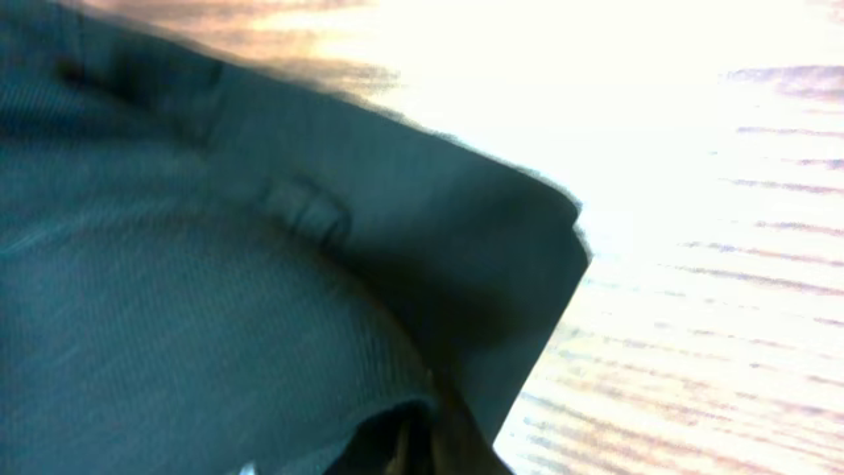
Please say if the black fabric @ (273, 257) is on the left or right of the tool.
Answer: My answer: left.
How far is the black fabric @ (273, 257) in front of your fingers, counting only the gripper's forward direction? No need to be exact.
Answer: Something like 6 centimetres.
